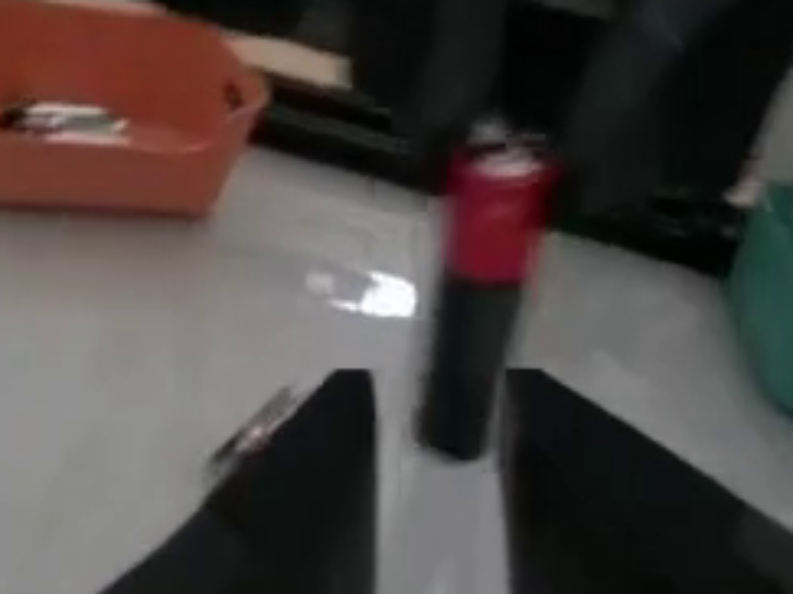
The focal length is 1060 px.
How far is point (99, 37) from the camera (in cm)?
51.3
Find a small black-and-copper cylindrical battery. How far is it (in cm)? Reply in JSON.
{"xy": [500, 181], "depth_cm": 14.3}
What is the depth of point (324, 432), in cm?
8.8
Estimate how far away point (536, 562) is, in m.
0.089
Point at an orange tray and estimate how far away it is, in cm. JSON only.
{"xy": [1, 50], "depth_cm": 49.7}
